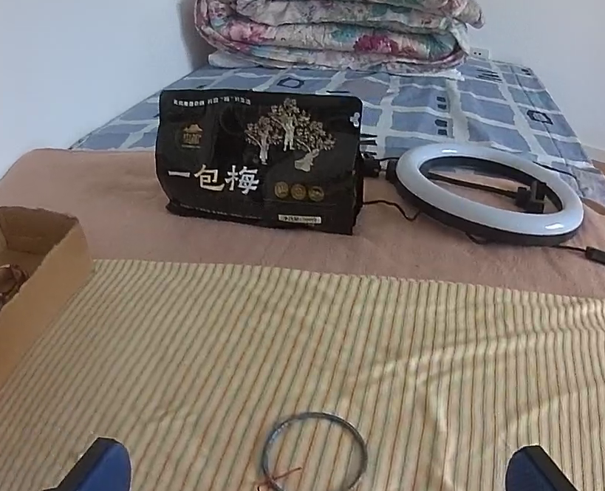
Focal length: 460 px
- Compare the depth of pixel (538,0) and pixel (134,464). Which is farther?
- That's pixel (538,0).
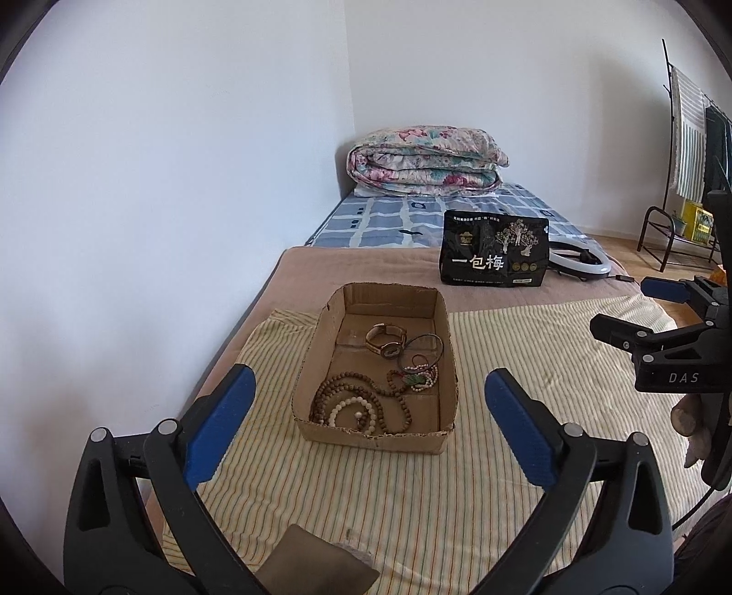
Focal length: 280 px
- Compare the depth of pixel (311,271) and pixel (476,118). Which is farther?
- That's pixel (476,118).
